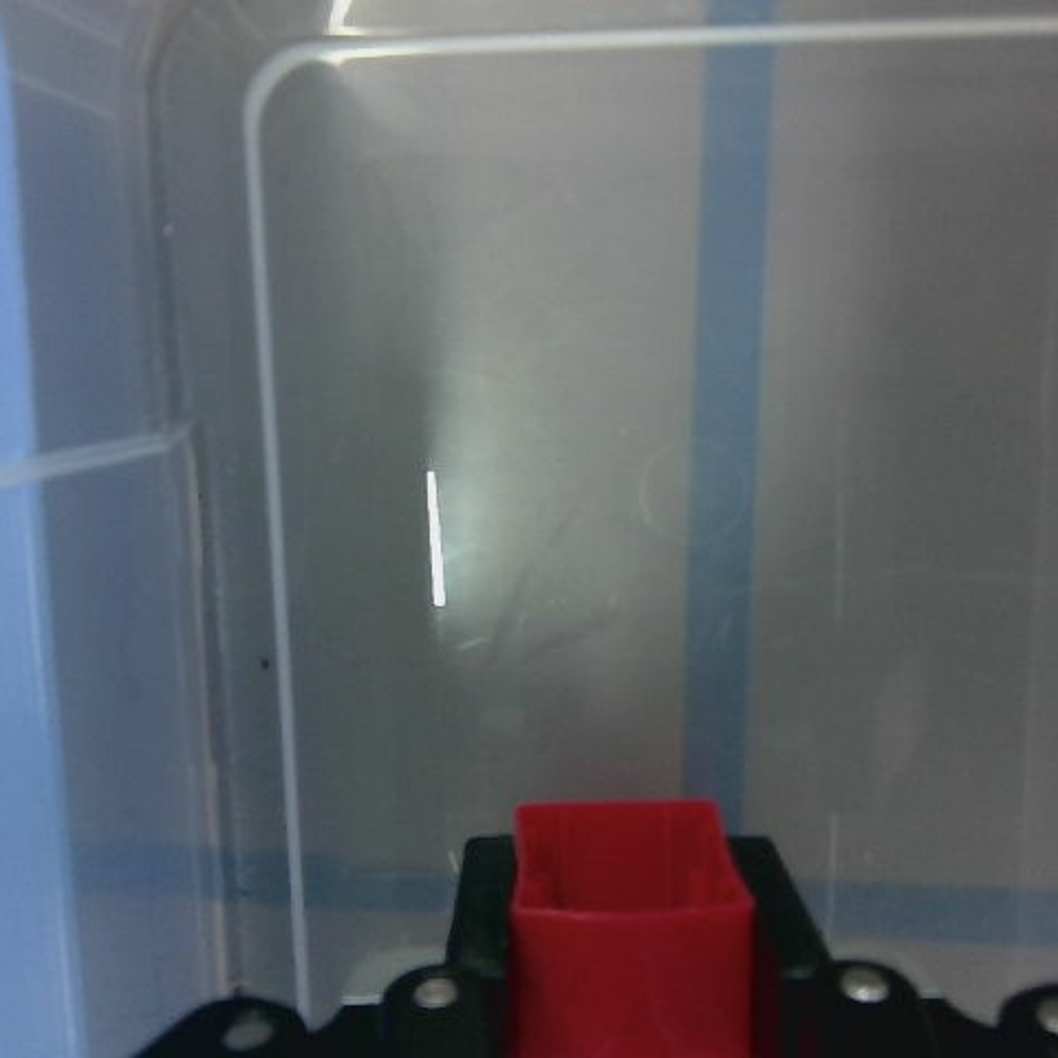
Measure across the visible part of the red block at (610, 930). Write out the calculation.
Real span ≈ 2.9 cm
Endpoints: (512, 930), (752, 930)
Span in pixels = 752 − 512 = 240 px
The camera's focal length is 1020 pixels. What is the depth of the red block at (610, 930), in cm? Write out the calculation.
Depth = focal length × real span / span in pixels = 1020 × 2.9 / 240 = 12.3 cm
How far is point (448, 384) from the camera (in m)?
0.16
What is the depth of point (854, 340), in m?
0.15
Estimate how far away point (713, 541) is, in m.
0.16
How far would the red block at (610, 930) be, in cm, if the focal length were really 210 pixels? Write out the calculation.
Depth = focal length × real span / span in pixels = 210 × 2.9 / 240 = 2.5 cm
